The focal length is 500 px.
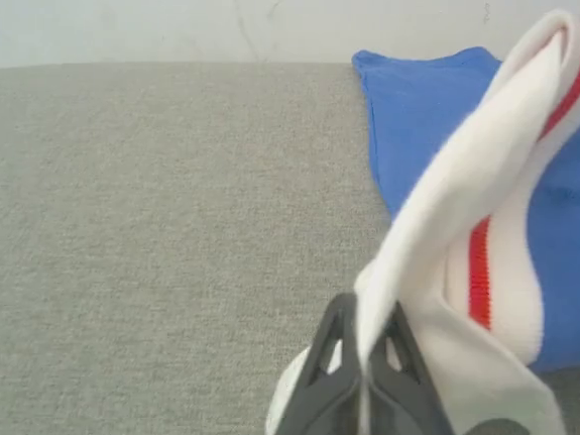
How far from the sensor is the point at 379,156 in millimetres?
284

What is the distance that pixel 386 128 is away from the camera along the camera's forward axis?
304 mm

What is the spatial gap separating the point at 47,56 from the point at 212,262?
1.622ft

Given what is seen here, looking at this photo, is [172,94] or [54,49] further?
[54,49]

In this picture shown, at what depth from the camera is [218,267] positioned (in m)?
0.24

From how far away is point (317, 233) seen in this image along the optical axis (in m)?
0.25

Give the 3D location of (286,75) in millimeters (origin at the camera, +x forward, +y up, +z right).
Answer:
(411, 113, -2)

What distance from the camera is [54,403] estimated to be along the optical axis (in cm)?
20.6

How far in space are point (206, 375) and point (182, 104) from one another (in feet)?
0.75

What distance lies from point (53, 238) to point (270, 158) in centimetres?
12.0

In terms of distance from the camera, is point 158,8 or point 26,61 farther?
point 26,61

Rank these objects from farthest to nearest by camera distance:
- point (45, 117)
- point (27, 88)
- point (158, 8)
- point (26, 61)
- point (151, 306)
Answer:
point (26, 61) → point (158, 8) → point (27, 88) → point (45, 117) → point (151, 306)

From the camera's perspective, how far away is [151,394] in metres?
0.20

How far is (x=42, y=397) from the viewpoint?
20.8 cm

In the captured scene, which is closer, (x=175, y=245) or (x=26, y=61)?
(x=175, y=245)

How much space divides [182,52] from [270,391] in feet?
1.63

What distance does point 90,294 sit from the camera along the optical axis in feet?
0.80

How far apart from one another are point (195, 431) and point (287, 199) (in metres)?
0.13

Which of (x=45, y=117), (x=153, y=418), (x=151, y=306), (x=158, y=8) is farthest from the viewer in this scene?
(x=158, y=8)

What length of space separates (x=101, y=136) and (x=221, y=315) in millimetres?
182

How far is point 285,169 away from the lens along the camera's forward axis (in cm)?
29.5

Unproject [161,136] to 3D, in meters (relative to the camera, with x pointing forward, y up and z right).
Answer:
(0.341, 0.051, -0.081)

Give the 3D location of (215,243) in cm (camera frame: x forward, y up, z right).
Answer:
(25.5, -1.4, -3.6)
